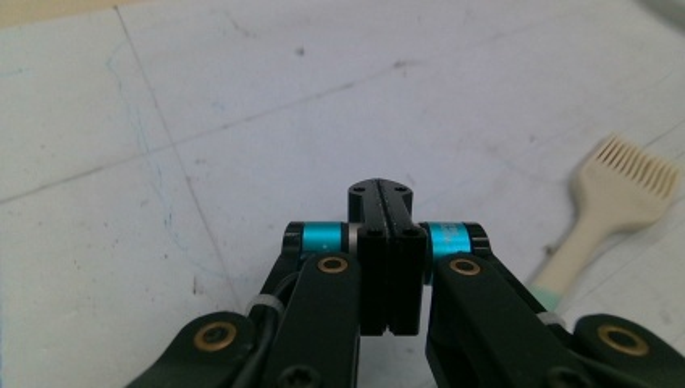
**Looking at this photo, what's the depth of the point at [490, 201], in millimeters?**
~141 millimeters

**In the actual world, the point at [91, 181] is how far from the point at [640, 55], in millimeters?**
~296 millimeters

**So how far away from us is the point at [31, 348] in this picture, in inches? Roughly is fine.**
~4 inches

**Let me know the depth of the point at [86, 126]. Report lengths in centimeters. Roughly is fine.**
~15 centimeters

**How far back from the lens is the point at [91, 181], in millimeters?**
~138 millimeters

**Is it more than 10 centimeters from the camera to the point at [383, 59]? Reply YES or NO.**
YES

